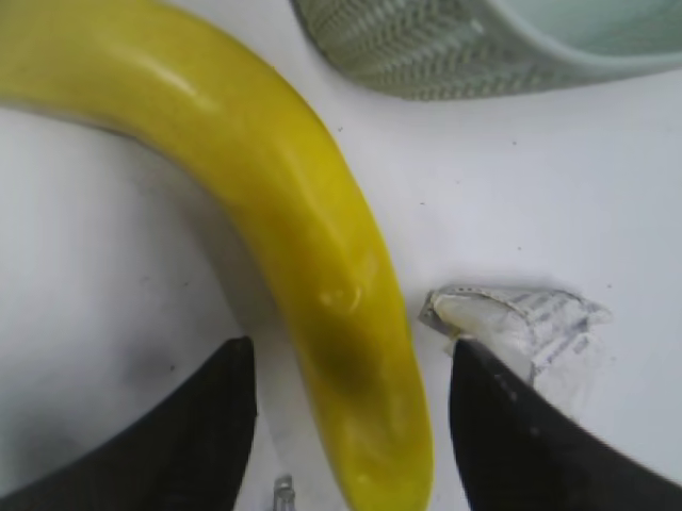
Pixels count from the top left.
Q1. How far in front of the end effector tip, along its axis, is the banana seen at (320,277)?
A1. Close to 0.8 in.

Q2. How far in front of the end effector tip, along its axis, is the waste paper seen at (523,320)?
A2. Close to 1.3 in.

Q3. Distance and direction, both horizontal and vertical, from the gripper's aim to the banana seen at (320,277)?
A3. It needs 0.3 in to the left and 0.8 in up.

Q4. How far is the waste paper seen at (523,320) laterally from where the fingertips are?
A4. That's 1.9 in to the right.

